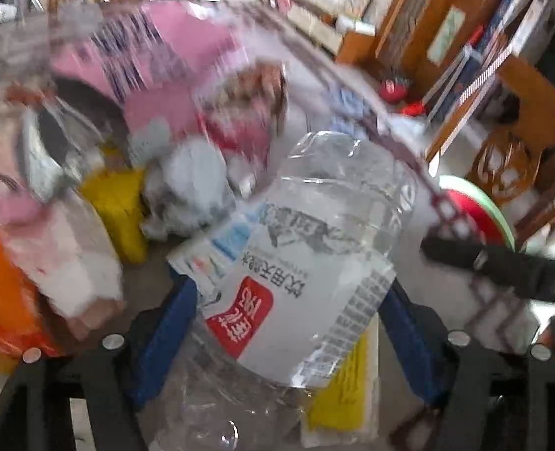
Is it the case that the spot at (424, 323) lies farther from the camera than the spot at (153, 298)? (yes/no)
No.
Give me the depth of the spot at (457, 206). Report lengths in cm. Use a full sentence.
Along the camera's viewing axis, the spot at (457, 206) is 32.2 cm out.
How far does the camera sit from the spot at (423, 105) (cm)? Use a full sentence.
As far as I can tell, the spot at (423, 105) is 197.1 cm from the camera.
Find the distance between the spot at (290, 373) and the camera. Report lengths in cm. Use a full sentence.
Looking through the camera, the spot at (290, 373) is about 9.1 cm away.
